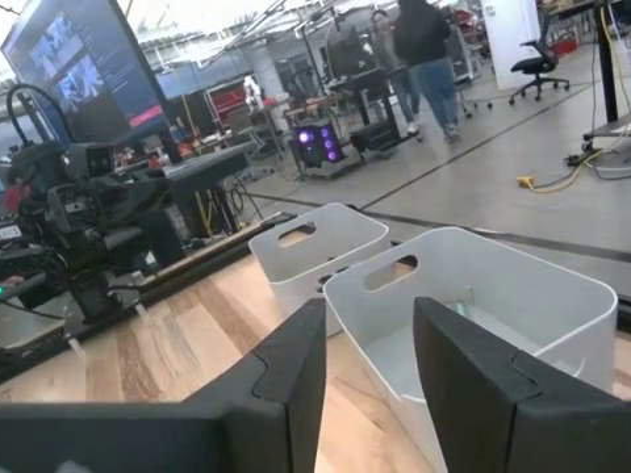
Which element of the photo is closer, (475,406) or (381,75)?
(475,406)

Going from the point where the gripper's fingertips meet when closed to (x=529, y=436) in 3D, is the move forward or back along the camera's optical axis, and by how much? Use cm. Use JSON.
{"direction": "back", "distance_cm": 5.5}

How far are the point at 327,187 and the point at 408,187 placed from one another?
117.0 cm

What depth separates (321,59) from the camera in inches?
199.89

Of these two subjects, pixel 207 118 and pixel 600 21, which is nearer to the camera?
pixel 600 21

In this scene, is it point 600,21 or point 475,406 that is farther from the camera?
point 600,21

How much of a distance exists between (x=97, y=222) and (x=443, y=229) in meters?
0.44

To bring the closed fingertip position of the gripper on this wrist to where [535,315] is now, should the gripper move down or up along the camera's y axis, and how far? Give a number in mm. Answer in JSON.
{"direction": "down", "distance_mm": 44}

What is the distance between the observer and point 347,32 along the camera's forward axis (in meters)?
4.86

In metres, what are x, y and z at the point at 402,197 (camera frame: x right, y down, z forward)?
(0.723, -0.320, 3.501)

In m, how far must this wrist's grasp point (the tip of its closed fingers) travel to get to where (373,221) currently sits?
0.42

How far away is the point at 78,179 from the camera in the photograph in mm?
597

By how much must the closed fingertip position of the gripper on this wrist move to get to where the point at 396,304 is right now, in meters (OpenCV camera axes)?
(0.063, 0.045, 0.292)

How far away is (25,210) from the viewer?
0.61 metres

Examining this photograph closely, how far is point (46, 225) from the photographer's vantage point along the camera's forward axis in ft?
2.05

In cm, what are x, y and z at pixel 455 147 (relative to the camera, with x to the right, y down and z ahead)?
(144.0, -91.1, 432.8)

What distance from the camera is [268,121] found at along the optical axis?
515.7 cm

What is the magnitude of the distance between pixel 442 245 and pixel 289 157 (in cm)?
505.2

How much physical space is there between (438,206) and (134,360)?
276.9 centimetres

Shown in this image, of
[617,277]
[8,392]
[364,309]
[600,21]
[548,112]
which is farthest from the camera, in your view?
[548,112]

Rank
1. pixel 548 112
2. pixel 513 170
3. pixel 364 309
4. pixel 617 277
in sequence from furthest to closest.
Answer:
pixel 548 112 > pixel 513 170 > pixel 617 277 > pixel 364 309

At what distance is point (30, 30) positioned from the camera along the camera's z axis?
46.28 inches

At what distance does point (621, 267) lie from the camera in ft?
5.64

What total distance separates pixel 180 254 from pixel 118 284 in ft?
1.38

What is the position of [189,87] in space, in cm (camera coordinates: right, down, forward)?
(-142.4, -169.6, 487.4)

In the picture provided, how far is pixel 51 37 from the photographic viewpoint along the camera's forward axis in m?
1.13

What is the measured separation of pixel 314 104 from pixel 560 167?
307.8cm
